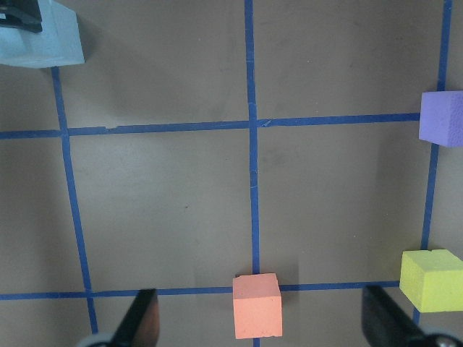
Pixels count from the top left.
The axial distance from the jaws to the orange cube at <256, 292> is twenty-seven centimetres.
